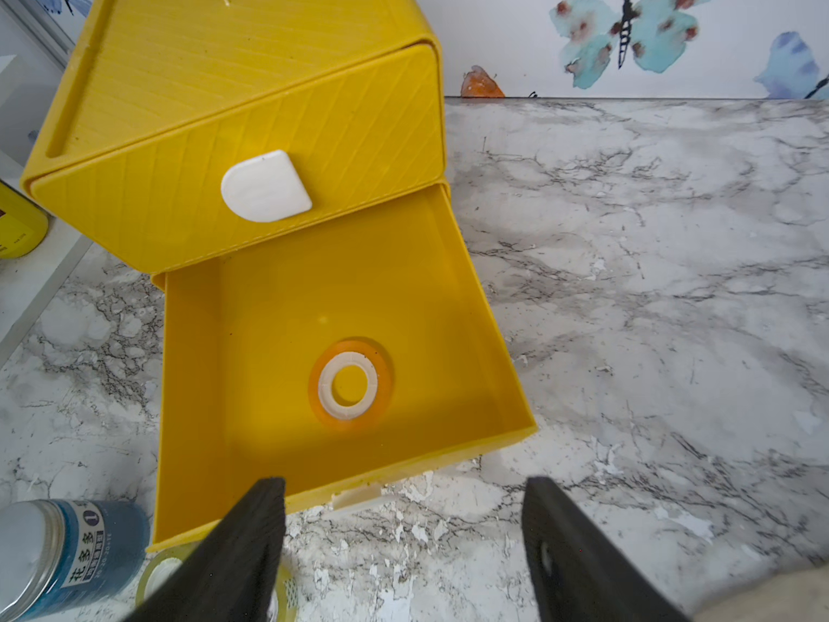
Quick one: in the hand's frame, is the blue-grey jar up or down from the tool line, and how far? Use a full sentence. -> Looking through the wrist camera, the vertical separation between the gripper's forward line and the blue-grey jar is 15.0 cm down.
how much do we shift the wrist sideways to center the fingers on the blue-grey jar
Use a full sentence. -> Relative to the jaws, the side-to-side position of the blue-grey jar is 21.4 cm to the left.
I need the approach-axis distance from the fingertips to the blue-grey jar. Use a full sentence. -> Moving straight along its axis, the tool tip reaches the level of the blue-grey jar after 7.1 cm.
